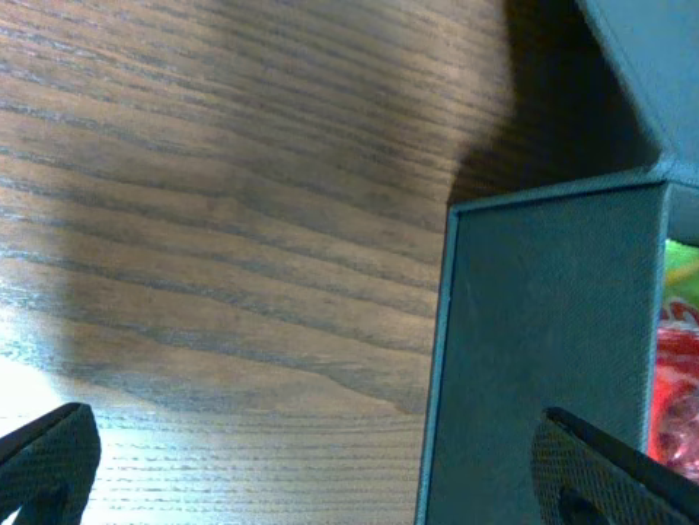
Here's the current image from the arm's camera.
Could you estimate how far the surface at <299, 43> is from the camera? 16.1 cm
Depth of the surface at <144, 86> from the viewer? 14.0 cm
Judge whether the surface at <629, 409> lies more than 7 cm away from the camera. Yes
